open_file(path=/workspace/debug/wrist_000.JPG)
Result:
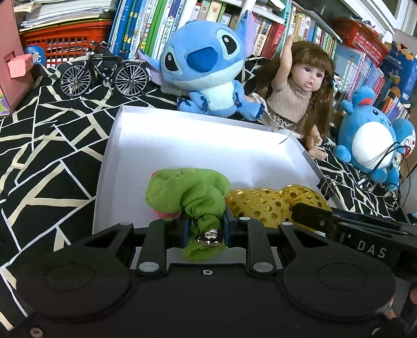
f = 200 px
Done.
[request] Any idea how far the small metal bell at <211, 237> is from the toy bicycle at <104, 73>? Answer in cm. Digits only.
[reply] 35
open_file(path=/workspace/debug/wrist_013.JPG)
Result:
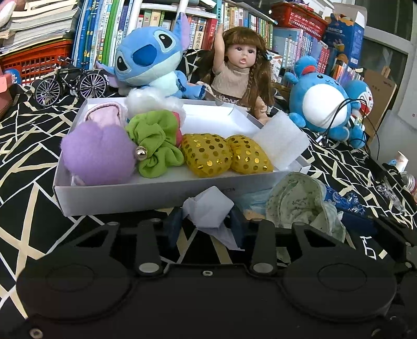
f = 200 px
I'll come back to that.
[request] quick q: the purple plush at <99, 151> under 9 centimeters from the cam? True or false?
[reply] False.
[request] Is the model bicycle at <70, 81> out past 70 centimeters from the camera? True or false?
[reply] False.
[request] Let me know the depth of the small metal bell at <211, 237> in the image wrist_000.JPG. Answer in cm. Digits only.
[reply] 11
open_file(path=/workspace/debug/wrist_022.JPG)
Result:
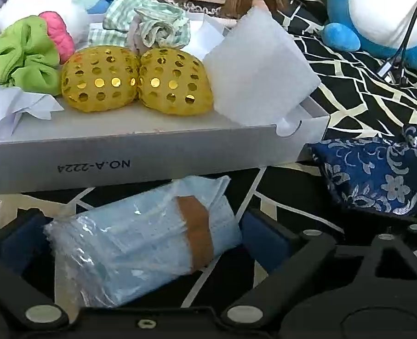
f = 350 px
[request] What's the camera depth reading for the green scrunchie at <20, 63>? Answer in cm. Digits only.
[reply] 21
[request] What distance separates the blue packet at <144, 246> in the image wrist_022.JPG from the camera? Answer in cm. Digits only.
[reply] 13
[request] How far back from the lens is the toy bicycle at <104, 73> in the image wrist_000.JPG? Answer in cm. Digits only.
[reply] 30
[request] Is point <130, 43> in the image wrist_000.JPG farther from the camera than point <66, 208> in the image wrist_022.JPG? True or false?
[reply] True.
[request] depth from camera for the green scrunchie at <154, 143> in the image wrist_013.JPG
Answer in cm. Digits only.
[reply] 20
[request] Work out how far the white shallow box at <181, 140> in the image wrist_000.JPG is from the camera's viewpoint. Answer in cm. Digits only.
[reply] 27
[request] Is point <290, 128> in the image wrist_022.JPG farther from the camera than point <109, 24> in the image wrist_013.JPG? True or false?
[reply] False.
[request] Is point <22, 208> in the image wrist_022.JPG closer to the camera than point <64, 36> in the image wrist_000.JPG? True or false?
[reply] True.
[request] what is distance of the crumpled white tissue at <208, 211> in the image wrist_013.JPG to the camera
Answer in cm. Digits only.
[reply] 14
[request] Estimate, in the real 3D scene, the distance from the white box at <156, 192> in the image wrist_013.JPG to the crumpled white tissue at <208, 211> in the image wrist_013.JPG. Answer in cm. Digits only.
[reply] 5
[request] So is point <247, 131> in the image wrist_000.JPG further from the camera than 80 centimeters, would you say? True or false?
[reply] False.
